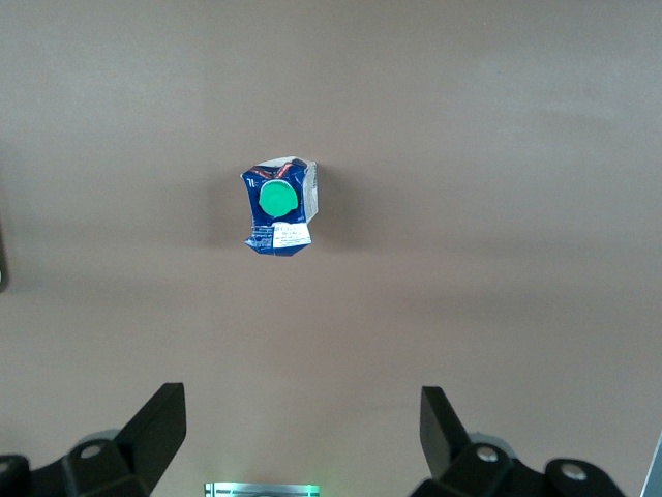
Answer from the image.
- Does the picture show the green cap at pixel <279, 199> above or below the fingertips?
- above
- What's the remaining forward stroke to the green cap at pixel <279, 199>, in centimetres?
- around 21.0 centimetres
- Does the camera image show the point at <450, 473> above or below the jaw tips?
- below
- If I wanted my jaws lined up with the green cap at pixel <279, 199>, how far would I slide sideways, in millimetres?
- left by 36 millimetres
